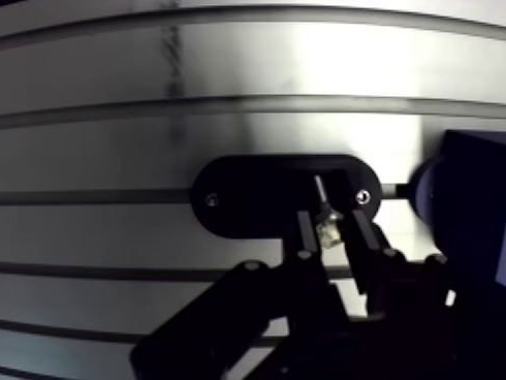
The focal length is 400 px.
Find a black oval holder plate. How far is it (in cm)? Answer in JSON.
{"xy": [251, 191], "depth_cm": 20.8}
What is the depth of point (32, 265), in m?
0.24
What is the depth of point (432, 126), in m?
0.21
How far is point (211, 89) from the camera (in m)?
0.21
